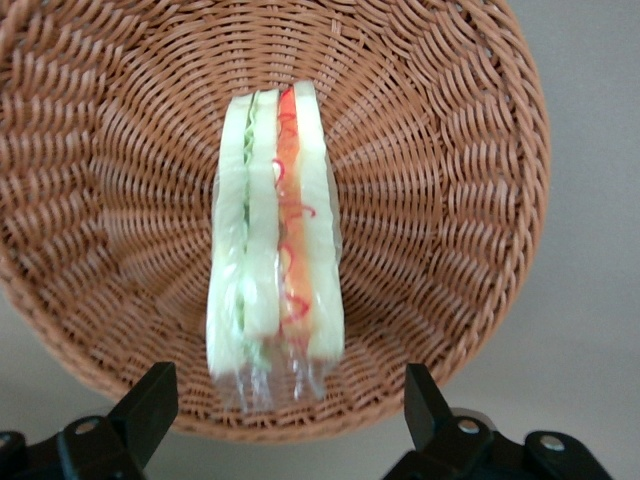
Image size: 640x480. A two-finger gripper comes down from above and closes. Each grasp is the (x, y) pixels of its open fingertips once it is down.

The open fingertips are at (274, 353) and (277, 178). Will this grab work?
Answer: No

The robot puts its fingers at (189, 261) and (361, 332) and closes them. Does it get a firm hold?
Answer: Yes

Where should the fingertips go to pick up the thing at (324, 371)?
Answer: [[186, 284], [368, 259]]

